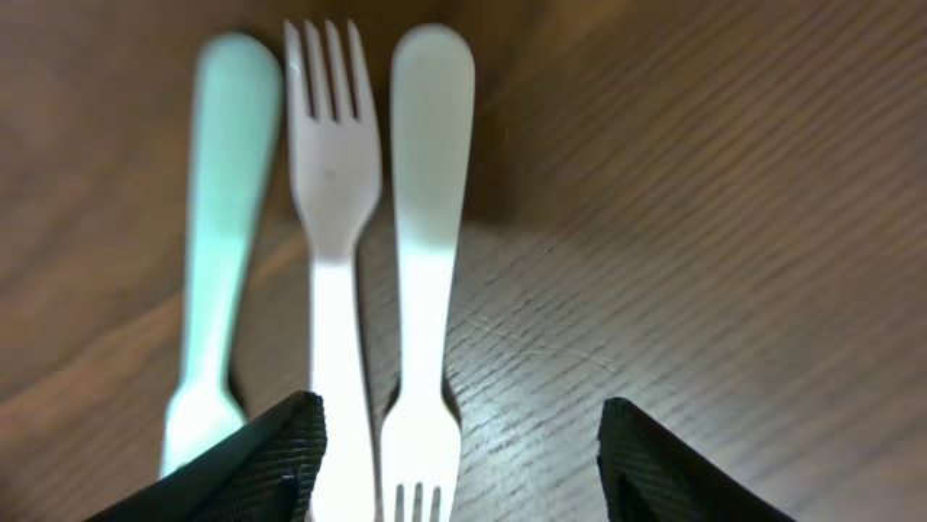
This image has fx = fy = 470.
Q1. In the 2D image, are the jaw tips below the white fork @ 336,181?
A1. yes

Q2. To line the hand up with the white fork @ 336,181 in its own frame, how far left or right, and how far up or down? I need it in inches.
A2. 1.4in left; 1.3in up

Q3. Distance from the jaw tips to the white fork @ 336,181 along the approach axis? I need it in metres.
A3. 0.064m

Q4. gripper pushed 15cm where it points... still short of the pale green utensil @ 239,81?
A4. no

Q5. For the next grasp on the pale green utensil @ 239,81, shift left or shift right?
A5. left

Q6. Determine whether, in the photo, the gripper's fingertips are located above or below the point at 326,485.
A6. above

